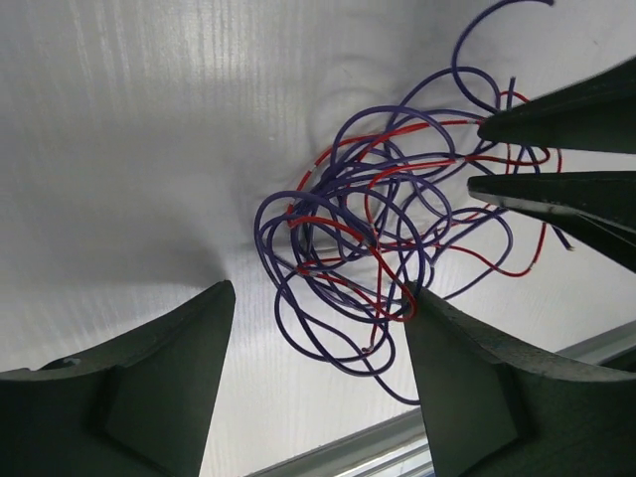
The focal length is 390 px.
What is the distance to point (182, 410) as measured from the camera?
9.7 cm

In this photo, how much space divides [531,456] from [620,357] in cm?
42.0

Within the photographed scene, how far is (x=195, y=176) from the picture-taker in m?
0.127

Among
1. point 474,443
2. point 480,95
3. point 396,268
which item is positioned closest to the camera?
point 474,443

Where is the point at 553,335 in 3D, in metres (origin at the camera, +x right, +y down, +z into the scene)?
(0.180, 0.070, 0.299)

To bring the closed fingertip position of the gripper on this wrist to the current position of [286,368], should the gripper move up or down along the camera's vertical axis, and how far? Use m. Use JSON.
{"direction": "down", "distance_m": 0.043}

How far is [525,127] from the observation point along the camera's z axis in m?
0.120

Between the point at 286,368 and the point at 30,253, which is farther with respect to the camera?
the point at 286,368

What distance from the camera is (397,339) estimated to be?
21.6 cm

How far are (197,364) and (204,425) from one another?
21 mm

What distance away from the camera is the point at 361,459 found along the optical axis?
0.870 ft

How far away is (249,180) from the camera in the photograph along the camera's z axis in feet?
0.446

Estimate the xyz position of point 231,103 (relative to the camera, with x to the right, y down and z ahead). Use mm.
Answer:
(-28, -44, 121)

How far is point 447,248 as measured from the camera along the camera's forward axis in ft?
0.643

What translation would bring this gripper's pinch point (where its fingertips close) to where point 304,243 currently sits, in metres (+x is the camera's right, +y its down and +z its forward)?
(-0.005, -0.017, 0.006)

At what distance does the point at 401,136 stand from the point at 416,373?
89mm

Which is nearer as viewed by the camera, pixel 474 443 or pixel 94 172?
pixel 474 443

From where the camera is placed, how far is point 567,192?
0.104m

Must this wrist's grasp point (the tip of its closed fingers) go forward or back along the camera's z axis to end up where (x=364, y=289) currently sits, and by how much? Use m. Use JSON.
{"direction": "forward", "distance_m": 0.031}

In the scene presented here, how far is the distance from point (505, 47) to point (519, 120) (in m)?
0.053

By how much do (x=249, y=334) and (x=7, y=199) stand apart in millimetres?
99

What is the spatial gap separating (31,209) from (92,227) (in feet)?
0.054

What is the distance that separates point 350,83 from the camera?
0.134 m

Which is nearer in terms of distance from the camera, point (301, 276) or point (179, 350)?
point (179, 350)

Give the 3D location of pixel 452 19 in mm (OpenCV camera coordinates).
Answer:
(47, -81, 139)

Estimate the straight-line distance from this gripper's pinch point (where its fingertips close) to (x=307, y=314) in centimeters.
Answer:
2.9

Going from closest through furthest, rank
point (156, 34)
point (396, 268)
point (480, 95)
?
point (156, 34) < point (480, 95) < point (396, 268)
